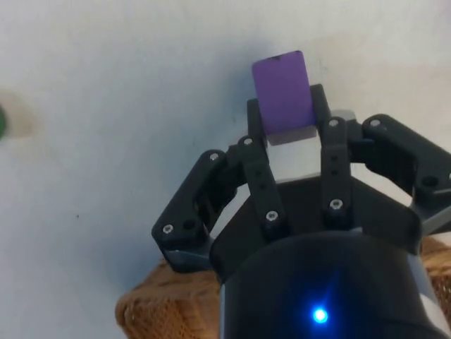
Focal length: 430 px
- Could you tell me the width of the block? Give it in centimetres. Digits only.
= 2.4
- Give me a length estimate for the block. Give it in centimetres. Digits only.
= 4.1
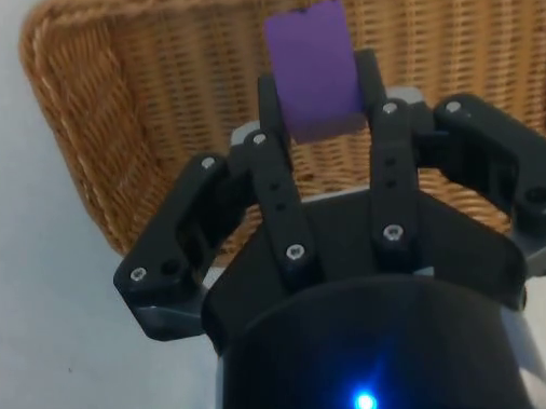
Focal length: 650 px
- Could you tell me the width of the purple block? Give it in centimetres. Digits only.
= 2.5
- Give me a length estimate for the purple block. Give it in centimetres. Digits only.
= 4.0
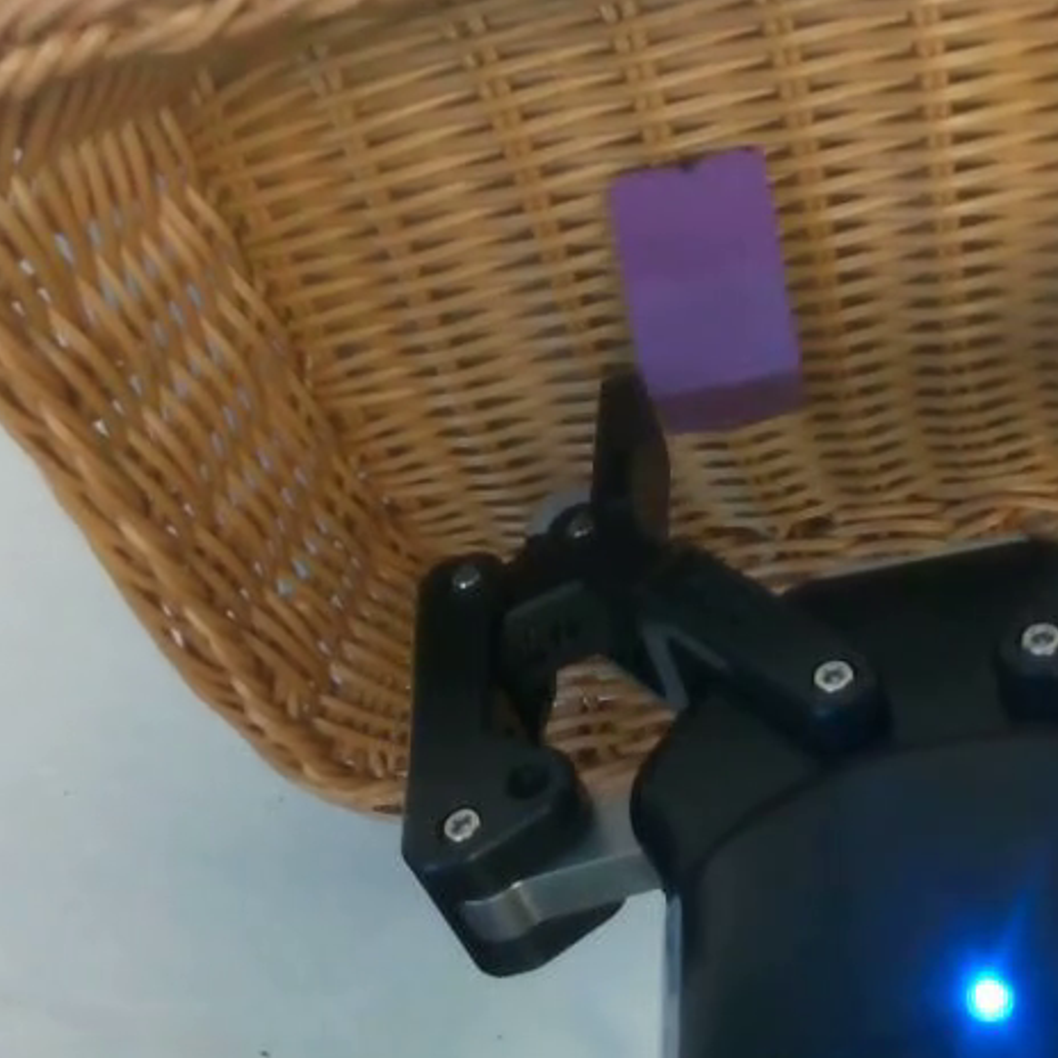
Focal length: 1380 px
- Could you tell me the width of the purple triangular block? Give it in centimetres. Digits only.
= 3.1
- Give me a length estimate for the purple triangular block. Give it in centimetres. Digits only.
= 5.4
